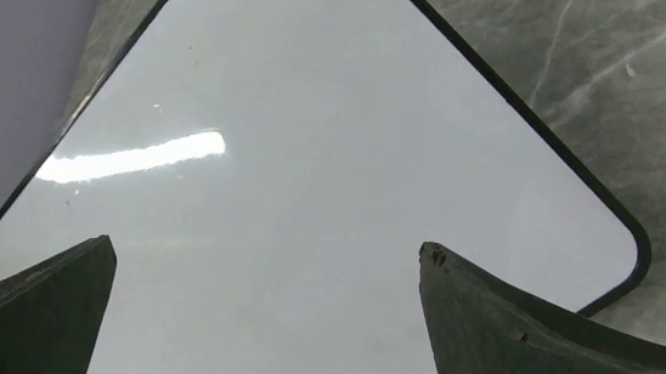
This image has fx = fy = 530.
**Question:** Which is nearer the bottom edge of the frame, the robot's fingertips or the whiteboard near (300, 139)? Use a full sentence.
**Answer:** The robot's fingertips are nearer the bottom of the frame than the whiteboard near (300, 139).

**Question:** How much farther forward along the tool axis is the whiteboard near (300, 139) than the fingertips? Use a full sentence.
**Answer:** The approach depth from the fingertips to the whiteboard near (300, 139) is about 14.0 cm.

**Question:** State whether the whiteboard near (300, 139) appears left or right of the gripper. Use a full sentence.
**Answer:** With respect to the fingers, the whiteboard near (300, 139) is located on the right.

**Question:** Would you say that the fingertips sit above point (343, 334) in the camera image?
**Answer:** Yes.

